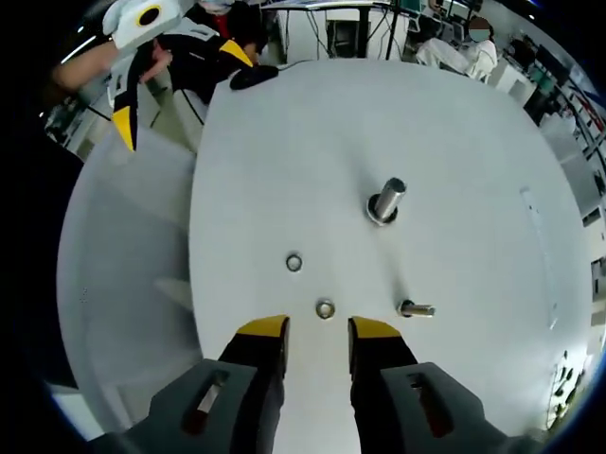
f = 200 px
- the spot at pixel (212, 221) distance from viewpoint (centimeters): 22.9
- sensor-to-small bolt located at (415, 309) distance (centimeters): 15.2
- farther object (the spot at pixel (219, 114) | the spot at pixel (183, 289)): spot at pixel (219, 114)
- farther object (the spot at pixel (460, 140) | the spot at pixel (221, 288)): spot at pixel (460, 140)
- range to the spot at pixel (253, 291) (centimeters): 19.8
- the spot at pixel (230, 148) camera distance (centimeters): 26.7
